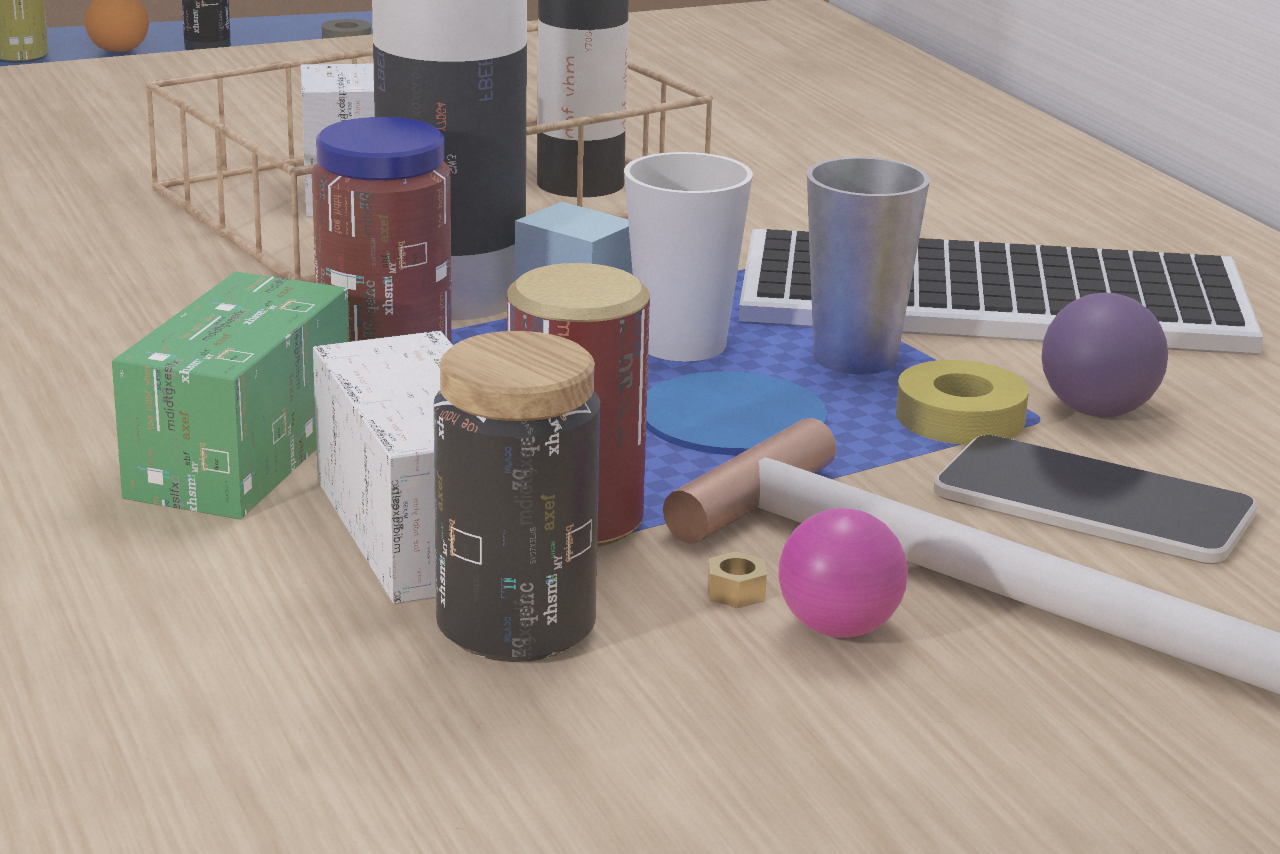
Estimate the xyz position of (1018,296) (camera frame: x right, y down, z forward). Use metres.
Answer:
(0.223, -0.077, 1.359)

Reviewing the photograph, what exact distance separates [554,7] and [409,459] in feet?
1.885

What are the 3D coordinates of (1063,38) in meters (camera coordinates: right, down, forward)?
(0.323, -0.296, 1.760)

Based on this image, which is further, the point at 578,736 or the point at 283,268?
the point at 283,268

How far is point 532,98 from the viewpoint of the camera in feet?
5.777

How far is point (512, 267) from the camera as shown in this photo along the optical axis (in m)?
1.356

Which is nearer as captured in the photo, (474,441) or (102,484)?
(474,441)

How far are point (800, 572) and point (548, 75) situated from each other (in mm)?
622

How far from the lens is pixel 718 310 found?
4.240 feet

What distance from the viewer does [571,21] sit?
1.504 m

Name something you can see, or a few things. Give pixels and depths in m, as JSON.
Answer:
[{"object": "jar", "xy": [516, 495], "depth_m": 0.955}, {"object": "nut", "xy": [737, 579], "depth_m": 1.039}]

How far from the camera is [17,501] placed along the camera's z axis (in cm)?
112.1

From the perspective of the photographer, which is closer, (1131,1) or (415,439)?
(415,439)

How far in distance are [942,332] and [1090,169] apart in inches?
13.86

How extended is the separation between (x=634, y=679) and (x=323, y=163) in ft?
1.236

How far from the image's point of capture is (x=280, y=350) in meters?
1.122

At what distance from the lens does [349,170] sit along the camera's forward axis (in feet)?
3.955

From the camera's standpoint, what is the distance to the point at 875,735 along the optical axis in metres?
0.948
